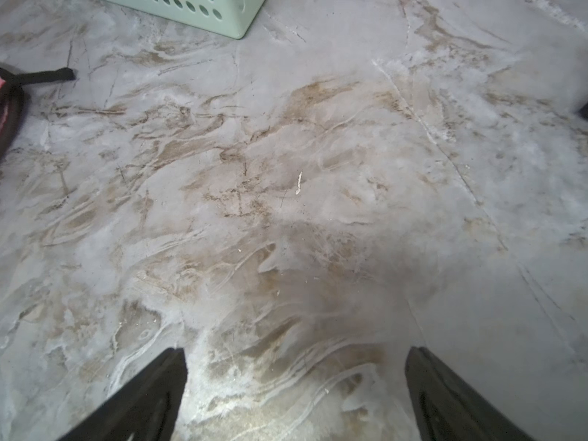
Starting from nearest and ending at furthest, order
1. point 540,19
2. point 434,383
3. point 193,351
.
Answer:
1. point 434,383
2. point 193,351
3. point 540,19

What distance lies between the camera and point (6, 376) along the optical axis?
0.182 meters

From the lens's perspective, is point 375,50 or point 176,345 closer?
point 176,345

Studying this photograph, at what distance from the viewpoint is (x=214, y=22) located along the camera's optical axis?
8.73 inches

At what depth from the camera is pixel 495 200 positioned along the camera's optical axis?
6.40 inches

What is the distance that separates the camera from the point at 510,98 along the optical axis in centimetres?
17.9

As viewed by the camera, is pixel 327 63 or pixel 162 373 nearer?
pixel 162 373

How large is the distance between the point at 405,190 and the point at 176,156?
183 mm

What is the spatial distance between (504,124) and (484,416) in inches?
7.41

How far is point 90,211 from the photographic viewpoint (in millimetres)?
208

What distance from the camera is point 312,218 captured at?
17.8 cm

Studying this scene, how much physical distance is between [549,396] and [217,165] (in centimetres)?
25.0

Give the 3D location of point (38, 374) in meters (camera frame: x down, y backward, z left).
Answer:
(0.102, -0.179, 0.182)

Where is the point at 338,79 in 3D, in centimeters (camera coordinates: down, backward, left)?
(-11.0, -20.5, -3.7)

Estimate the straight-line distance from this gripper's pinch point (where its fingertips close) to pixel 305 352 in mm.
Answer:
68

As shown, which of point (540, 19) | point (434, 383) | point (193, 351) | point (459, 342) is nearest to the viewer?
point (434, 383)

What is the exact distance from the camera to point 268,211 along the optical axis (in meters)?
0.185

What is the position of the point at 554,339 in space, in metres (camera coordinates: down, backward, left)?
(0.063, -0.139, -0.149)

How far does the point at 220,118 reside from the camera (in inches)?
8.37

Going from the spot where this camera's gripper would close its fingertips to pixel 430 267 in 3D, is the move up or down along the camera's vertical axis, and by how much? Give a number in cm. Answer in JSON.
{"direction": "up", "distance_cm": 2.2}

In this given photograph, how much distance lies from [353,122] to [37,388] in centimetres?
29.1

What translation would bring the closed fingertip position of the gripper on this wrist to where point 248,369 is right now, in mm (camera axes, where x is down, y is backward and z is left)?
(39, -64, 31)

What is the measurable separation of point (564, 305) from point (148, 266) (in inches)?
10.70

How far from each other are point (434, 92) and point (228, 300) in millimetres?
212

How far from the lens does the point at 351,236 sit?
0.171 m

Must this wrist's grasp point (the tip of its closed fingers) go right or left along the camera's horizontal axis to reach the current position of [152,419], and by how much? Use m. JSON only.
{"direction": "left", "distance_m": 0.048}

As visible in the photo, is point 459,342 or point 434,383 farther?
point 459,342
